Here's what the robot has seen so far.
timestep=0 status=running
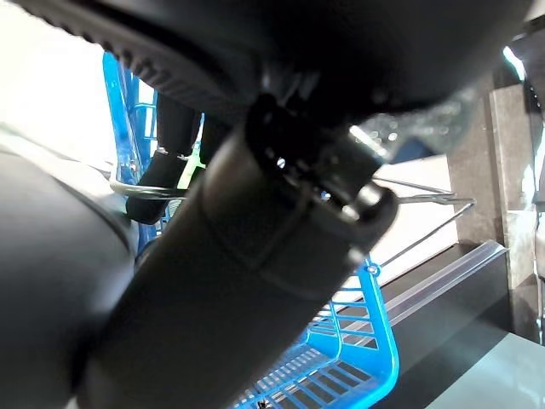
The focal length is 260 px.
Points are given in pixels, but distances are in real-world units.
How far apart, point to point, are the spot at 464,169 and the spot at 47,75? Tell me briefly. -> That's roughly 103.3 centimeters.
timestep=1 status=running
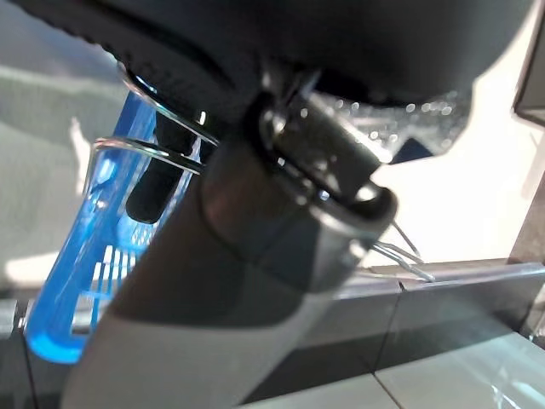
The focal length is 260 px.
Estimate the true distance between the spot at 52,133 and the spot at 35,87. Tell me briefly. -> About 7.4 centimeters, straight-line.
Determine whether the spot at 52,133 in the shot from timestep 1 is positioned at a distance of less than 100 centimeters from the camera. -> Yes.
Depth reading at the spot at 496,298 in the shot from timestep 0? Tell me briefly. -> That's 76.4 centimeters.
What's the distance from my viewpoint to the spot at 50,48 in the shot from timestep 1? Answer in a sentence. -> The spot at 50,48 in the shot from timestep 1 sits about 40.1 centimeters away.
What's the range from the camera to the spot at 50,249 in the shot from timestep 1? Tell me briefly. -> Maybe 48.7 centimeters.
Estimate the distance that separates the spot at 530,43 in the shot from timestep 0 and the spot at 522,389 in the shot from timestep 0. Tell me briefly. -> Close to 88.9 centimeters.
